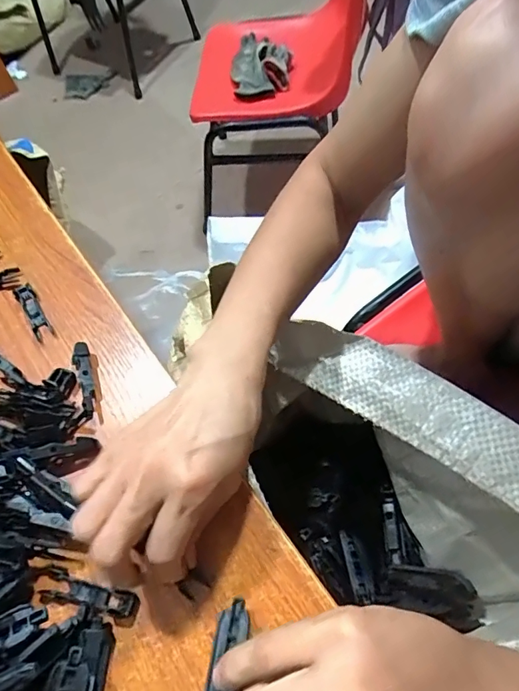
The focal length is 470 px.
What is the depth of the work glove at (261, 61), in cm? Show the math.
Edge pixels: (252, 32), (252, 97)
Real size ≈ 14.3 cm
Size in pixels = 97 - 32 = 65 px
Distance = focal length × real size / size in pixels = 470 × 14.3 / 65 = 103.4 cm
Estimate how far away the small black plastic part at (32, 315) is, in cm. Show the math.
Edge pixels: (14, 288), (41, 342)
Real size ≈ 4.7 cm
Size in pixels = √((41 - 14)² + (342 - 288)²) = 60 px
Distance = focal length × real size / size in pixels = 470 × 4.7 / 60 = 36.8 cm
